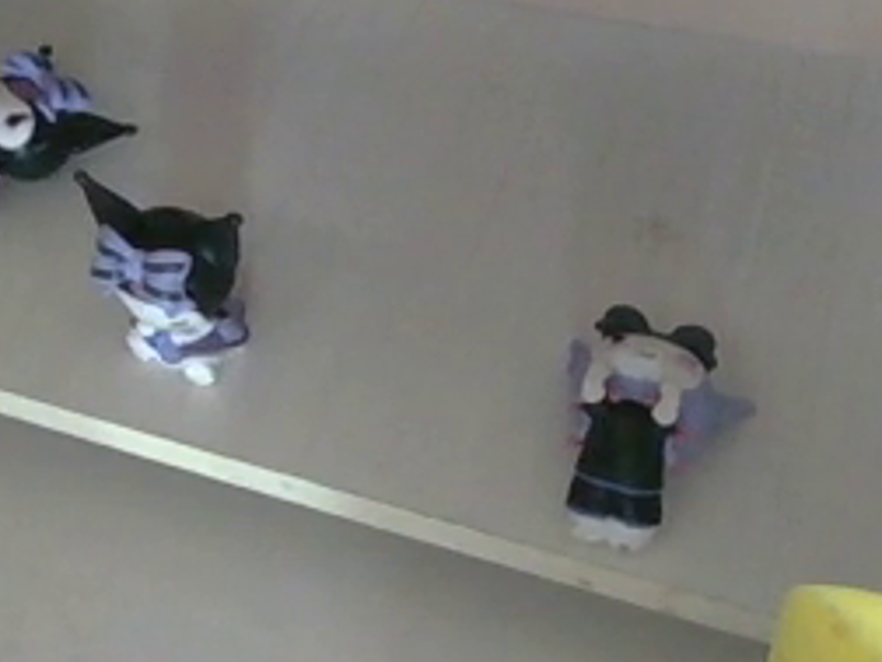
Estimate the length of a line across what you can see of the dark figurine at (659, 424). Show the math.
Physical size: about 4.8 cm
Edges: (657, 531), (662, 335)
Apparent size = sqrt((662 - 657)^2 + (531 - 335)^2) = 196 px
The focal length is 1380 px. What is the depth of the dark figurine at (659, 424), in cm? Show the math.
Distance = focal length * physical size / apparent size = 1380 * 4.8 / 196 = 33.8 cm
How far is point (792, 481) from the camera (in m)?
0.35
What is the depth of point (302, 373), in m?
0.40
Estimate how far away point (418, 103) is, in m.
0.46
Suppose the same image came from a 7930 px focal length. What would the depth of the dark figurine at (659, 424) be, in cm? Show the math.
Distance = focal length * physical size / apparent size = 7930 * 4.8 / 196 = 194.2 cm
